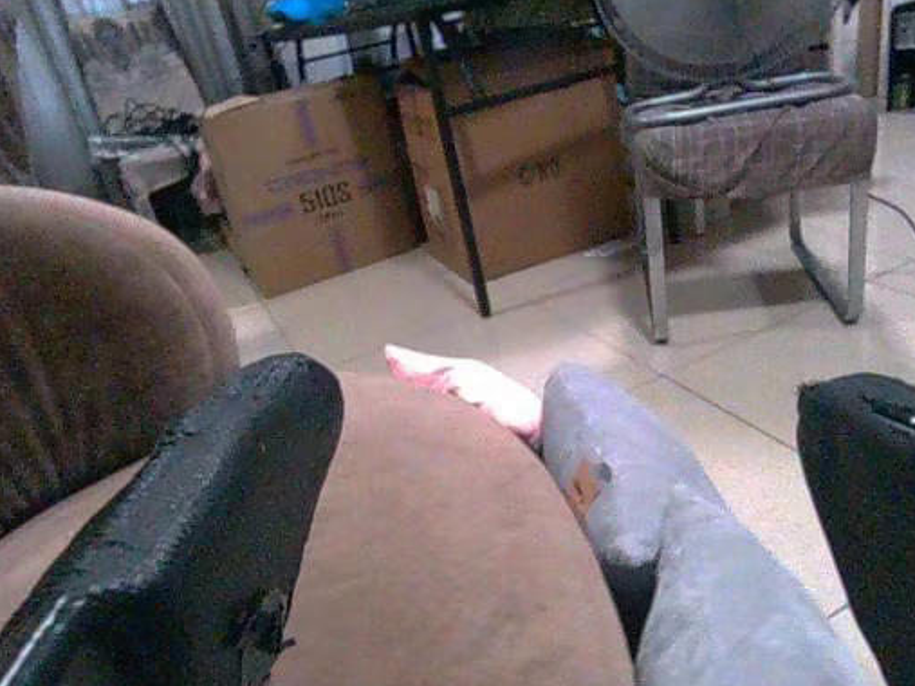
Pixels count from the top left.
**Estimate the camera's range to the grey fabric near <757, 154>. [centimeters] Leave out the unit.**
123.8

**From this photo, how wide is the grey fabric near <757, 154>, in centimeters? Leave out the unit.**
14.0

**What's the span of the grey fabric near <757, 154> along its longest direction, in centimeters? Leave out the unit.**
37.1

